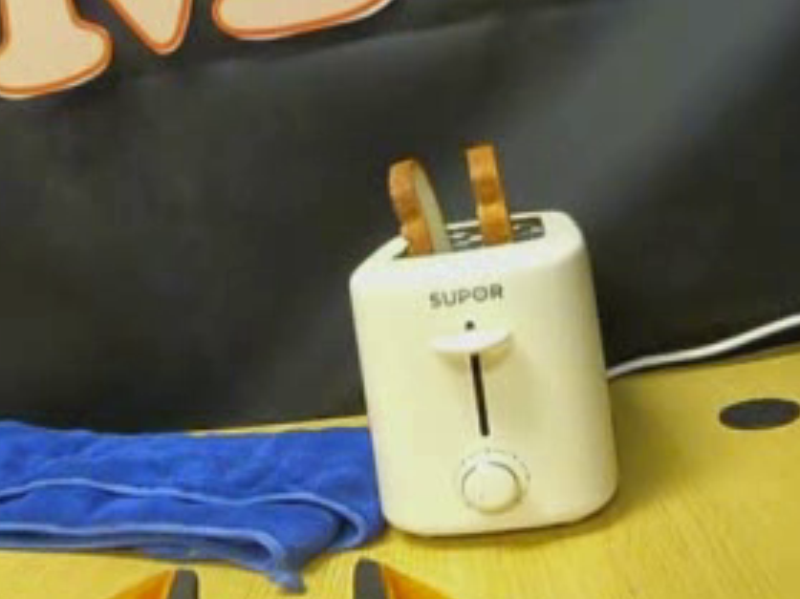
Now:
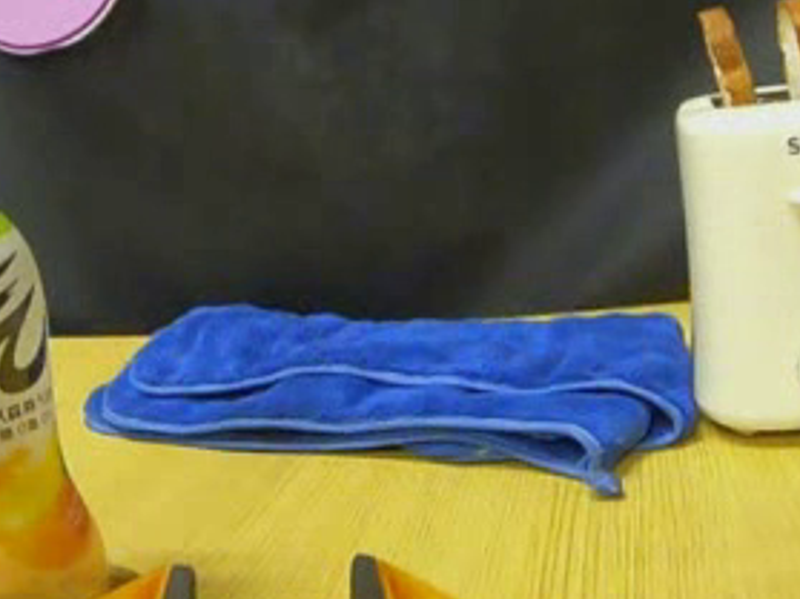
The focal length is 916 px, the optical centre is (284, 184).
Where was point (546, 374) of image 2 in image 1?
[252, 486]
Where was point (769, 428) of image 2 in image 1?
[441, 533]
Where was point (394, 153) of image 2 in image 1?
[151, 276]
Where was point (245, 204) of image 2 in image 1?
[22, 324]
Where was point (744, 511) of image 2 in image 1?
out of view
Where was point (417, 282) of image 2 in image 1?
[179, 392]
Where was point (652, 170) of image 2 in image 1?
hidden
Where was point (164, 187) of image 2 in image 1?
out of view
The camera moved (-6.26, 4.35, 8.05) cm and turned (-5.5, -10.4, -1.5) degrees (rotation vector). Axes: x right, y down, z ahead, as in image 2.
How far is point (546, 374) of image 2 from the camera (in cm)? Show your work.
In image 1: (252, 486)
Lens distortion: too large to triangulate
Estimated depth ≈ 45.0 cm
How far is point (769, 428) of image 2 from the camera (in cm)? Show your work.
In image 1: (441, 533)
Lens distortion: too large to triangulate
Estimated depth ≈ 36.8 cm
